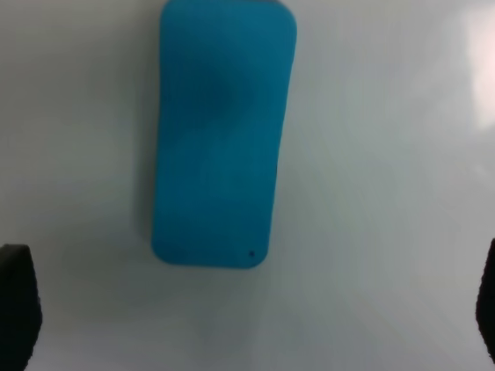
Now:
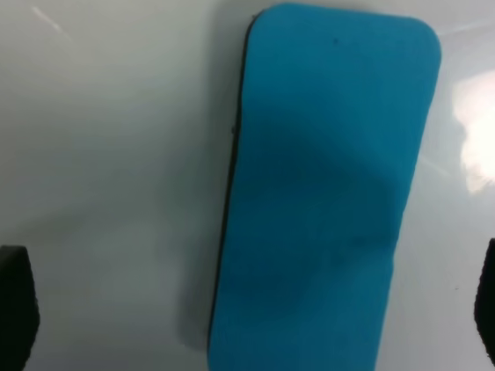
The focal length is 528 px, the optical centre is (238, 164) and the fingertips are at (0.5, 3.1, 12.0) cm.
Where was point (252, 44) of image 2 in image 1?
[164, 24]
